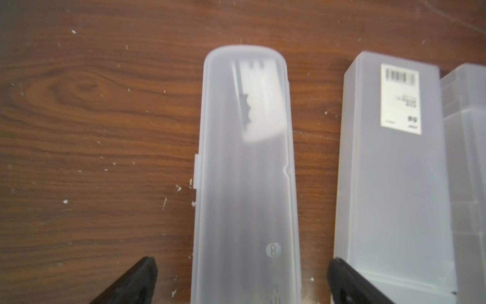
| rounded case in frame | 1. |
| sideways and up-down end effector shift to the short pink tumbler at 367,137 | Short pink tumbler not visible. |
